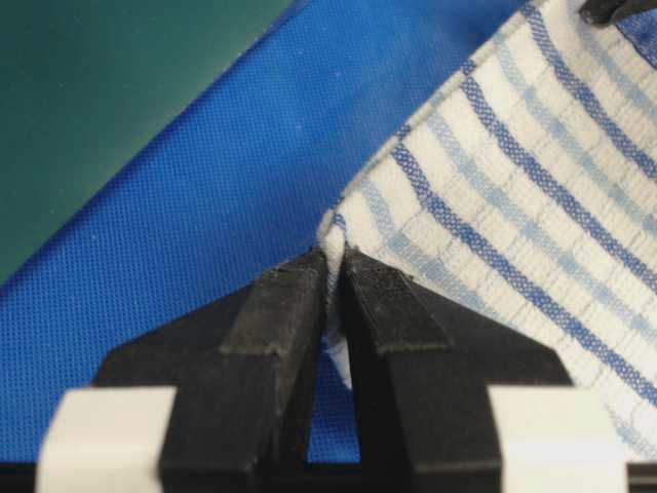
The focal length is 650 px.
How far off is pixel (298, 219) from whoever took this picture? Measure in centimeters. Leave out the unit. 20.1
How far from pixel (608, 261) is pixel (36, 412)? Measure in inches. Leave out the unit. 6.7
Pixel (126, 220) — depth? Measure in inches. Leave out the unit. 8.0
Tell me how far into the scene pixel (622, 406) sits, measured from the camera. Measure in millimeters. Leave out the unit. 186
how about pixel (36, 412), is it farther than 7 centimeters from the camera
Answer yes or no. Yes.
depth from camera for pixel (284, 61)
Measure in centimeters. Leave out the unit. 22.4
